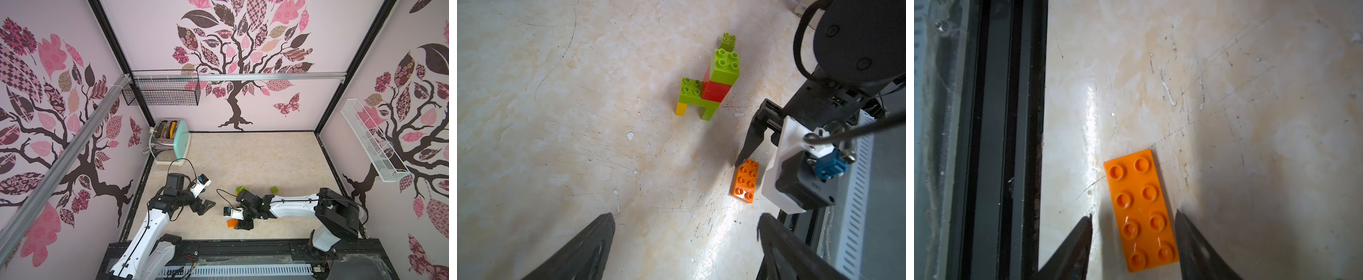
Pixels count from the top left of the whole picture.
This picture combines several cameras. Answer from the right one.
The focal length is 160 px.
<question>Where does the orange brick at pixel (x=1141, y=211) sit relative to the end effector, in its frame, along all three axes, in inches?</question>
<answer>right by 0.2; up by 0.3; forward by 0.1</answer>
